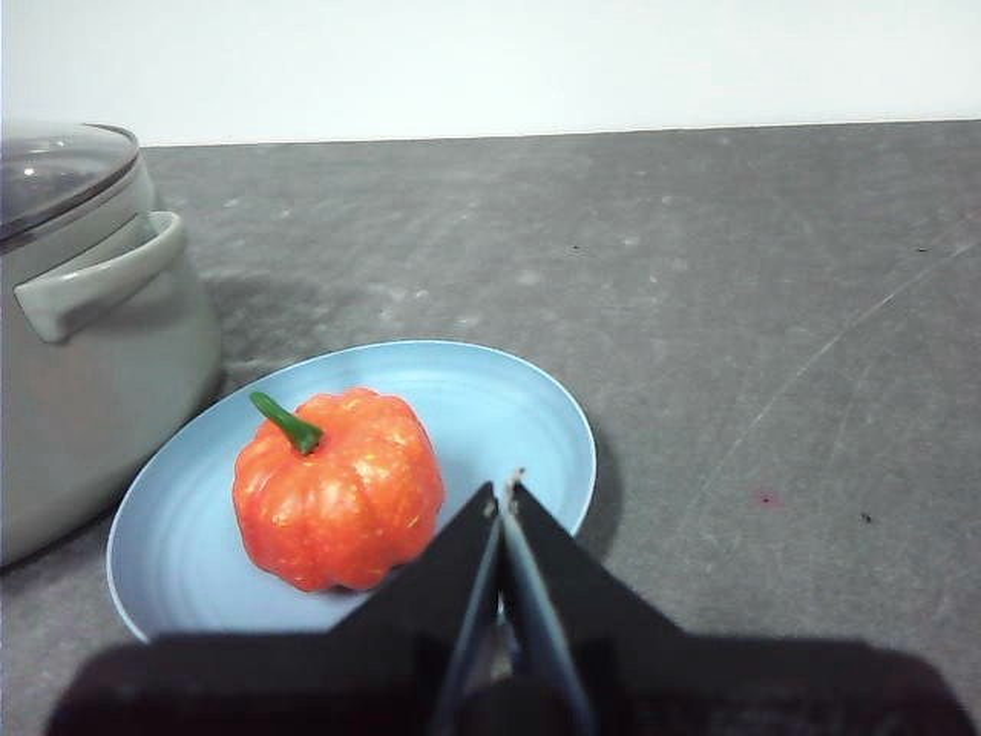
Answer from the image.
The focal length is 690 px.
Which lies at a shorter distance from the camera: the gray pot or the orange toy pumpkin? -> orange toy pumpkin
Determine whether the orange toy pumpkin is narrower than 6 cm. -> No.
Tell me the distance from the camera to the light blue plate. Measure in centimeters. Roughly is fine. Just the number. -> 29
